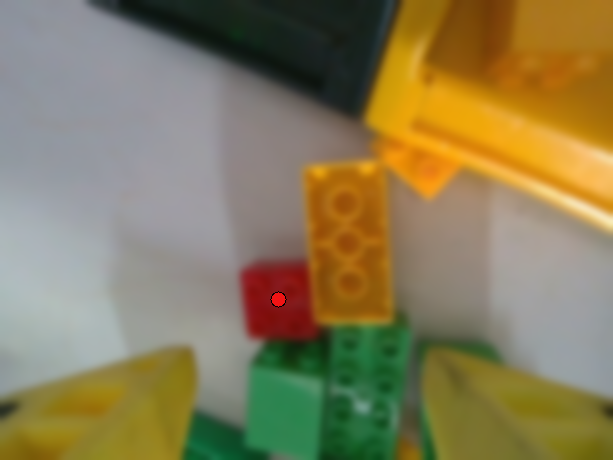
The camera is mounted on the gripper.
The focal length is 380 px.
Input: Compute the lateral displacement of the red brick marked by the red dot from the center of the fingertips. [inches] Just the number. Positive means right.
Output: -0.5
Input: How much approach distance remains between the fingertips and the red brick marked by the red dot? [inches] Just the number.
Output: 2.4
